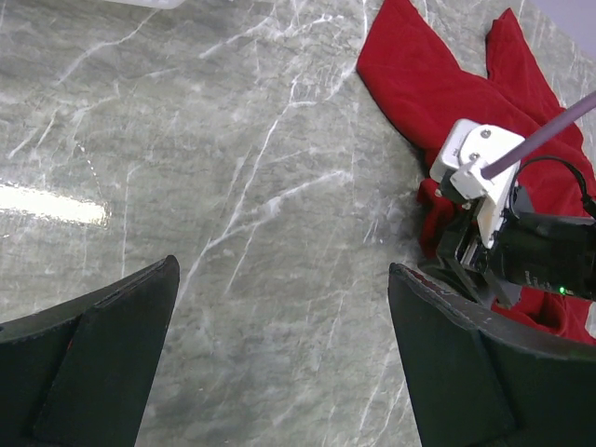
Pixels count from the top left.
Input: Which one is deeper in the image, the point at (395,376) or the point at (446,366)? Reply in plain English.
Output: Comparing how far the point at (446,366) and the point at (395,376) are from the camera, the farther is the point at (395,376).
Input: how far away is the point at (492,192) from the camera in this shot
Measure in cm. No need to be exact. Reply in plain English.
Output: The distance from the camera to the point at (492,192) is 22cm.
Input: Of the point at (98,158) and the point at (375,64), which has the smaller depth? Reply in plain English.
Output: Weighing the point at (98,158) against the point at (375,64) for camera distance, the nearer is the point at (98,158).
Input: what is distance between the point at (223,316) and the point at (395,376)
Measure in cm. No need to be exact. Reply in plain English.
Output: The segment joining the point at (223,316) and the point at (395,376) has a length of 19cm.
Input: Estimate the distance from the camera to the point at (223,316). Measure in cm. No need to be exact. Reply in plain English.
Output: The distance between the lens and the point at (223,316) is 27cm.
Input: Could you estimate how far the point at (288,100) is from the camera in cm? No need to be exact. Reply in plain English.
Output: The point at (288,100) has a depth from the camera of 32cm.
